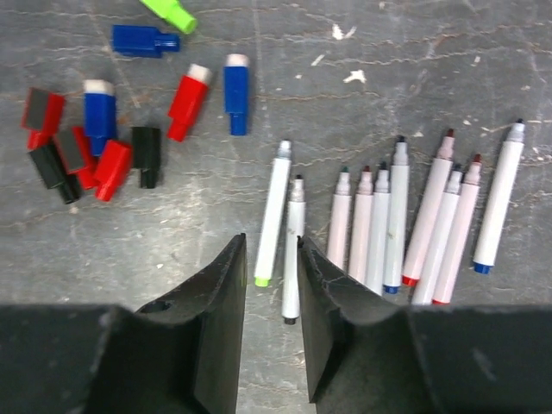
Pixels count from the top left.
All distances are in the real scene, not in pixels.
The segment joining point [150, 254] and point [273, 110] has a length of 11.0 centimeters.
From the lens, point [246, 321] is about 20.1 centimeters away.
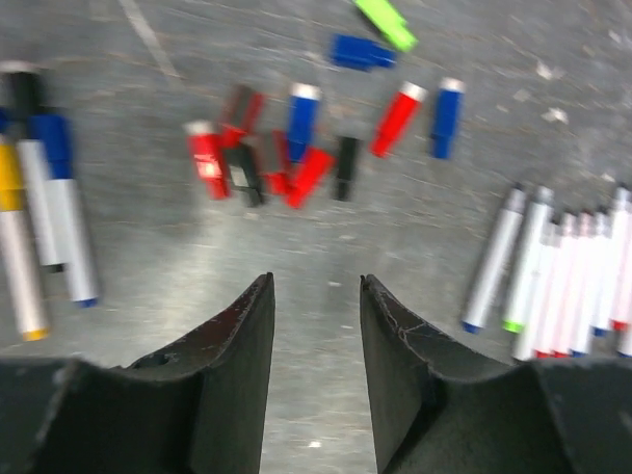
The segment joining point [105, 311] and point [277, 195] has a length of 11.8 centimeters.
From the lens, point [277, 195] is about 22.6 centimeters away.
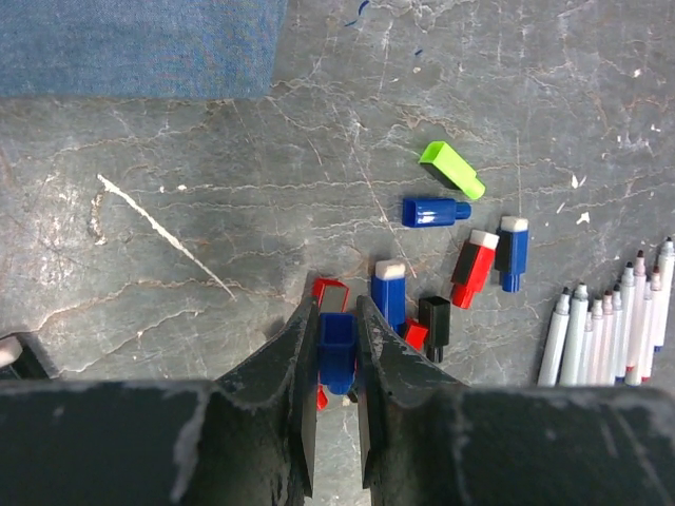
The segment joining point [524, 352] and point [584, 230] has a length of 8.4 centimeters.
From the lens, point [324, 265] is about 18.7 centimeters away.
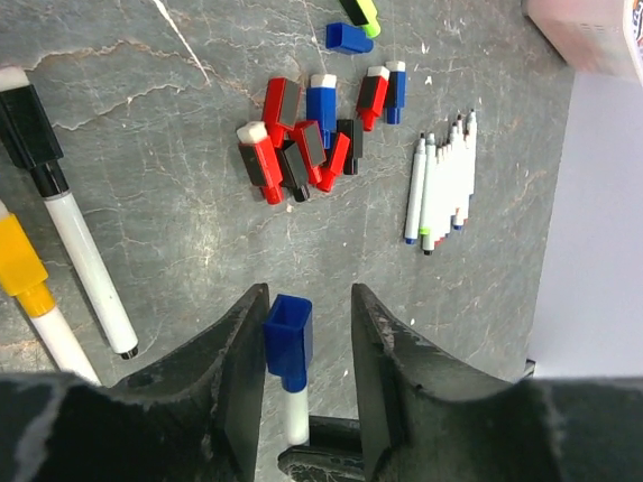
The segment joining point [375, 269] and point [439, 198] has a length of 9.3 centimeters.
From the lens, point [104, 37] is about 15.5 centimeters away.
